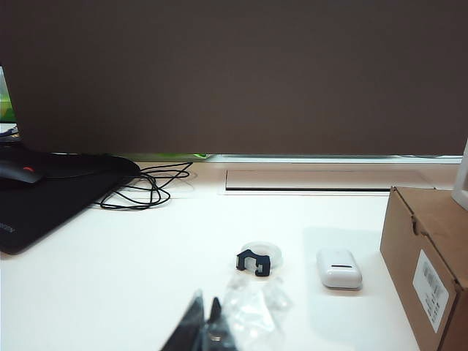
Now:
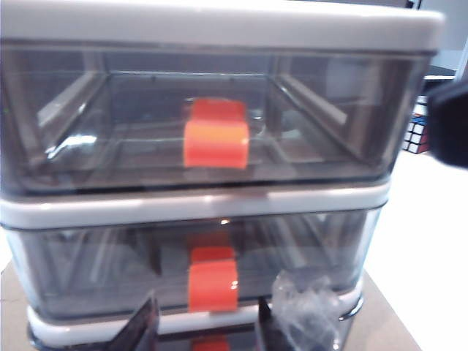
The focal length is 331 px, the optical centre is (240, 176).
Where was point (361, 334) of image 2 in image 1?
out of view
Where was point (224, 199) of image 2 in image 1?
out of view
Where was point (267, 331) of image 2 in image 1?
on the gripper
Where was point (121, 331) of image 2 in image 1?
on the gripper
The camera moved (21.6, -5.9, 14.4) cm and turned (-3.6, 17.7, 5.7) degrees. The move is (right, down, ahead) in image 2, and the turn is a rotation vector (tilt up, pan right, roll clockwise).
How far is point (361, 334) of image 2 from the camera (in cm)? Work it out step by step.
Match in image 1: out of view, so can't triangulate
Depth ~ 18.6 cm
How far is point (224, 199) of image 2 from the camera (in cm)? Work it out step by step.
Match in image 1: out of view, so can't triangulate
Depth ~ 10.1 cm
